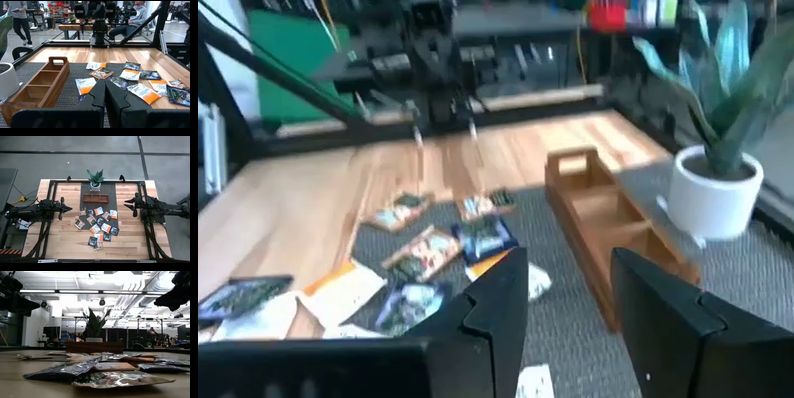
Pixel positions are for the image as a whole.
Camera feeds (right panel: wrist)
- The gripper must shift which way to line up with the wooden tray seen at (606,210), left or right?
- Right, judging by the image.
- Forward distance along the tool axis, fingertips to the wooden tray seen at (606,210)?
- About 31.5cm along the axis.
